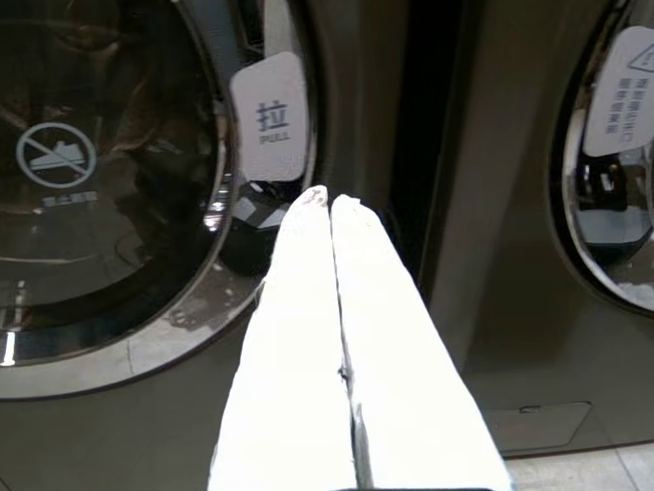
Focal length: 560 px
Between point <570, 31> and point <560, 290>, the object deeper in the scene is point <560, 290>.
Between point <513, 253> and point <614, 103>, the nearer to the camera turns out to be point <614, 103>.
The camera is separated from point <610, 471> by 0.806 m.
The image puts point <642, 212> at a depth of 0.497 m.
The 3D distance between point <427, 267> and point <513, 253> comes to 0.082 m.
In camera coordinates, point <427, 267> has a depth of 0.562 m.
